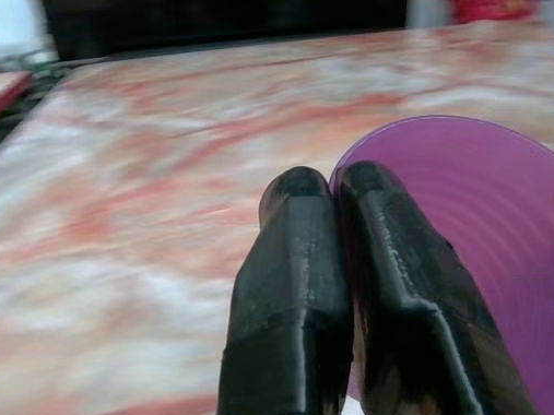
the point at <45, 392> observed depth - 8.9 inches
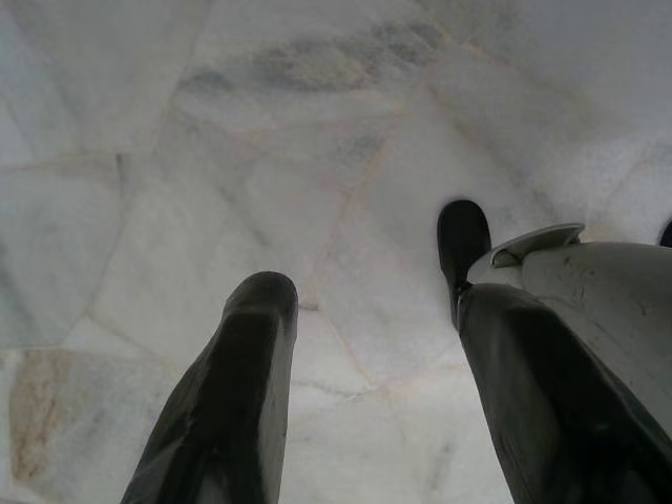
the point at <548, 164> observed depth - 23.4 inches
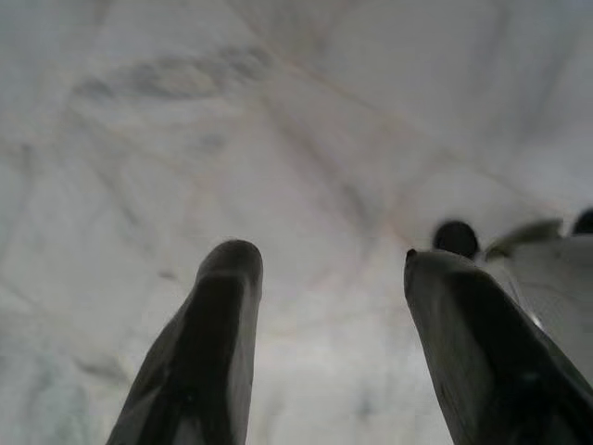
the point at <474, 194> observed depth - 23.7 inches
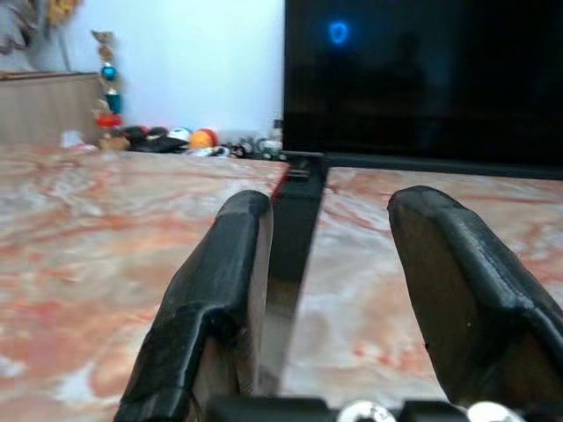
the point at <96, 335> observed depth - 13.9 inches
